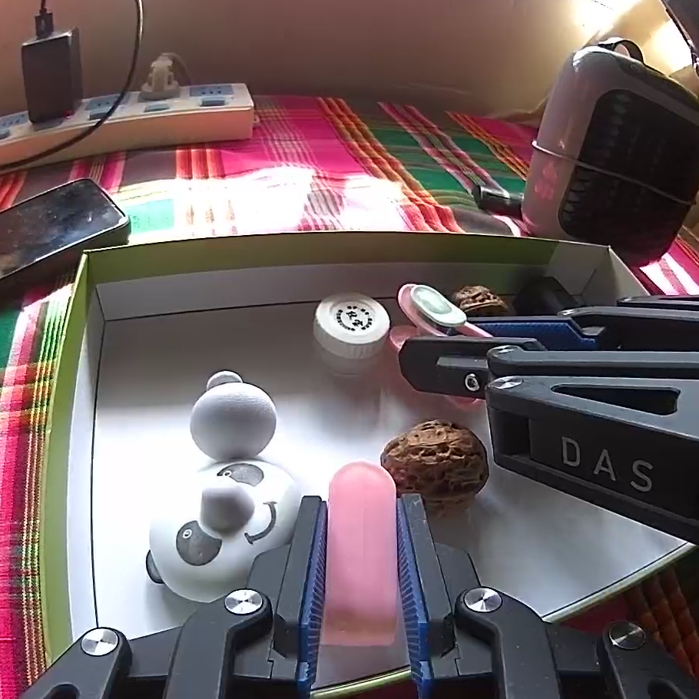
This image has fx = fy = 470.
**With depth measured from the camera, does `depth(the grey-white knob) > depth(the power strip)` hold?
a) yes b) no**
b)

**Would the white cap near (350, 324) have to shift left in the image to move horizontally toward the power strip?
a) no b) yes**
b)

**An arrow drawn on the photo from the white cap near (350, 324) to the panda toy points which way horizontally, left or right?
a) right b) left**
b)

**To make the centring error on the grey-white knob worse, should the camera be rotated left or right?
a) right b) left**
a)

